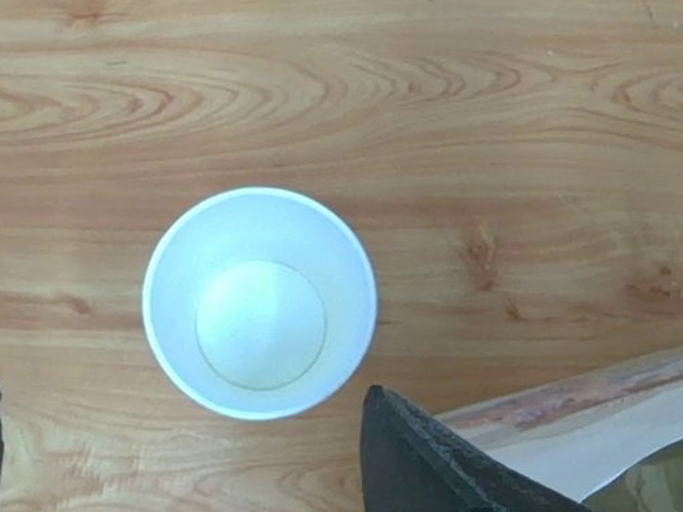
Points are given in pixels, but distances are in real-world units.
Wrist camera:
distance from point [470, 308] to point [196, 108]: 18.1 cm
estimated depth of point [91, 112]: 48.5 cm
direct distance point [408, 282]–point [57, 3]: 25.1 cm
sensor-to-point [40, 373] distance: 45.8 cm
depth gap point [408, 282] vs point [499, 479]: 37.5 cm
